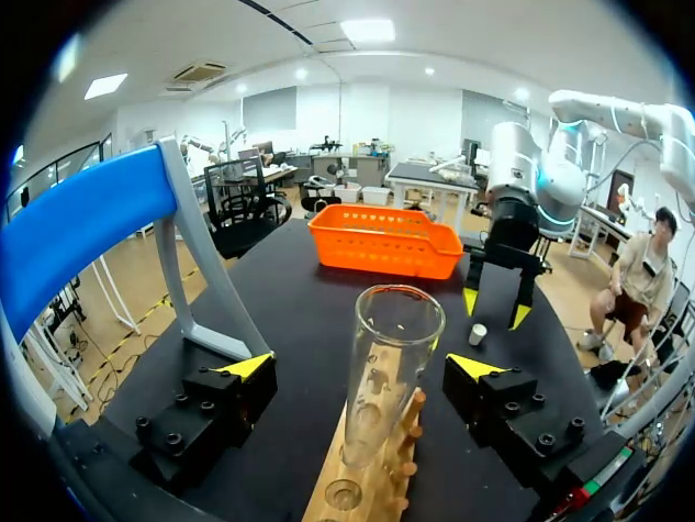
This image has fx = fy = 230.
Give the depth of the spot at (440, 245) relative to the camera. 19.9 in
Give me the range from the camera to the spot at (504, 390). 2.3 in
The spot at (320, 398) is how far from the spot at (504, 390)? 8.5 in
Guess how far the spot at (526, 382) is from the lens. 2.4 in
Camera-to-spot at (257, 198) range? 62.0 in
what is distance of the spot at (320, 398) to the camera 8.9 in
Estimate depth: the spot at (332, 125). 182.3 in
